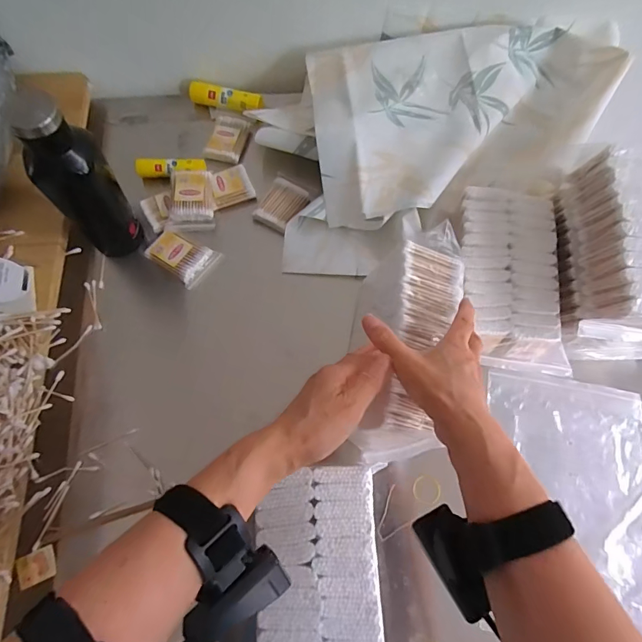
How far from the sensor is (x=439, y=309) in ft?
1.389

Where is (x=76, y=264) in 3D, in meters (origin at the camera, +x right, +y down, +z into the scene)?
(-0.320, -0.074, 0.536)

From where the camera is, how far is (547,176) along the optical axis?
1.735 feet

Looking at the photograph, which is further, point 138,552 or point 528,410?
point 528,410

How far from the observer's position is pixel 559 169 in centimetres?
52.1

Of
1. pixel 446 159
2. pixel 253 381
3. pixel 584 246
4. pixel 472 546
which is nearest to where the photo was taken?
pixel 472 546

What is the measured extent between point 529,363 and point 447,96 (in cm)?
36.8

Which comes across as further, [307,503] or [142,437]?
[142,437]

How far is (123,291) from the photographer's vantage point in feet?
1.937

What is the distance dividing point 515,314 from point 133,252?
508mm

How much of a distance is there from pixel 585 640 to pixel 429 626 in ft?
0.857

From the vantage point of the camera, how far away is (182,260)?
544mm

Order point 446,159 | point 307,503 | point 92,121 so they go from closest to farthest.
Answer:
point 307,503 → point 446,159 → point 92,121

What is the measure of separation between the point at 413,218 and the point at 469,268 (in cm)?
10.0

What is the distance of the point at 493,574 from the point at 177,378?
1.845 feet

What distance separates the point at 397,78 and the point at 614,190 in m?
0.309

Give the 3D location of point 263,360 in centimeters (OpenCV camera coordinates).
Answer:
(-10.7, 7.4, 75.9)

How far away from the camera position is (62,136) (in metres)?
0.401

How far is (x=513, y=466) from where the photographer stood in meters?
0.260

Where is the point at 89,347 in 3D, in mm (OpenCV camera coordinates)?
(-313, 35, 553)

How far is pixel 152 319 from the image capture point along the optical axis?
641 millimetres

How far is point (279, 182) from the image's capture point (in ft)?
1.905
